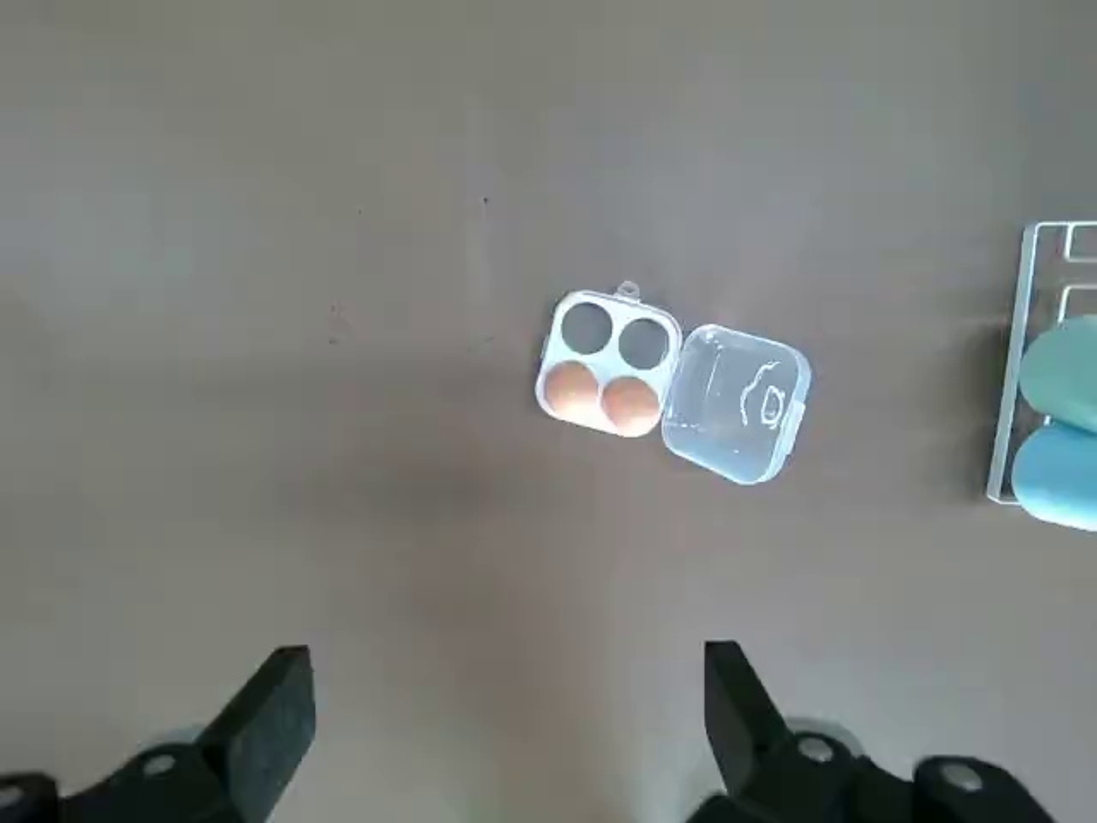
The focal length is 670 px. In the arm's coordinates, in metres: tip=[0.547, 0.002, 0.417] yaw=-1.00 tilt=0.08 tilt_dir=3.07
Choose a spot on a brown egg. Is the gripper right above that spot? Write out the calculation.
Brown egg: pixel (629, 402)
Spot straight below the gripper: (563, 400)
Gap right in the picture ~ 0.051 m
Gap up in the picture ~ -0.001 m
Picture right, in the arm's axes = (cos(yaw), sin(yaw)) = (cos(-1.00), sin(-1.00)) = (0.540, -0.841)
Picture up, in the arm's axes = (-sin(yaw), cos(yaw)) = (0.841, 0.540)
Move = gap right * picture right + gap up * picture up = 0.051 * (0.540, -0.841) + (-0.001) * (0.841, 0.540) = (0.027, -0.043) m
New position = tip + move = (0.547, 0.002) + (0.027, -0.043) = (0.574, -0.041) m
Distance to move = sqrt(0.027**2 + (-0.043)**2) = 0.051 m
Lined up (within 0.02 m)? 0.051 >= 0.02, so no
